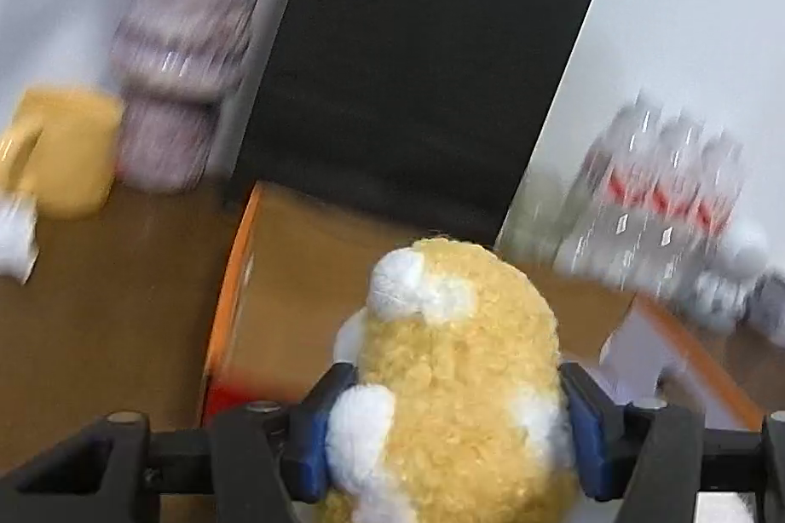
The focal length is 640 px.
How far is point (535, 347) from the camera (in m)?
0.139
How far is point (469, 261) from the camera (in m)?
0.154
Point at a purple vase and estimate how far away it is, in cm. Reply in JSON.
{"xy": [180, 44], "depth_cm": 48.7}
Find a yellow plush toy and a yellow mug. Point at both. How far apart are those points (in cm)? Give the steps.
Yellow plush toy: at (450, 437), depth: about 11.6 cm
Yellow mug: at (57, 148), depth: about 41.3 cm
Difference in the image plane: about 31.8 cm
Depth difference = 41.3 - 11.6 = 29.7 cm
Total distance = sqrt(difference in the image plane^2 + depth difference^2) = sqrt(31.8^2 + 29.7^2) = 43.5 cm
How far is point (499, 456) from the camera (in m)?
0.115
